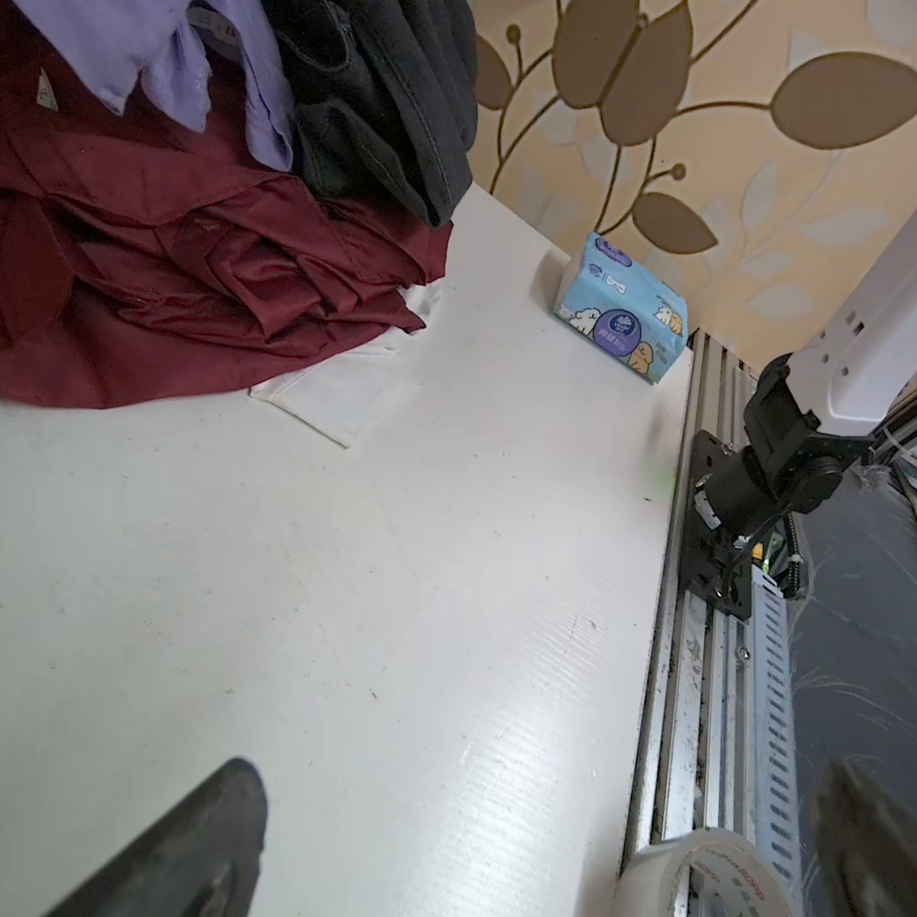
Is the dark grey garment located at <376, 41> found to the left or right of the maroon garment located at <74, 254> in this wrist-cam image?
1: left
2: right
2
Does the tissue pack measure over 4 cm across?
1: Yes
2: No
1
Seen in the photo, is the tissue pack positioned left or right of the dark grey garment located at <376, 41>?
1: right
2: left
1
